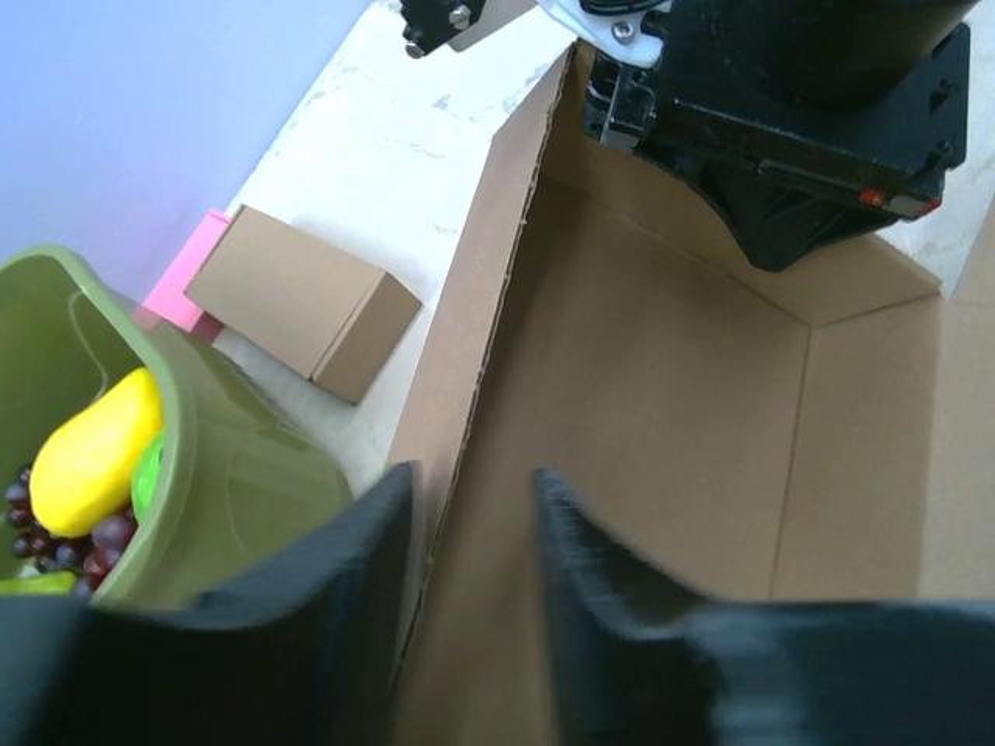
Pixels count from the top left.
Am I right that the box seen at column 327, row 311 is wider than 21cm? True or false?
false
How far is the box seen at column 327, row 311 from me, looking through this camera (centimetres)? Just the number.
41.8
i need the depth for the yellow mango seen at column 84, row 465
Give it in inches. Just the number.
14.2
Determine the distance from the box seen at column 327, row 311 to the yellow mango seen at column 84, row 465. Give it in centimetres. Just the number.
17.3
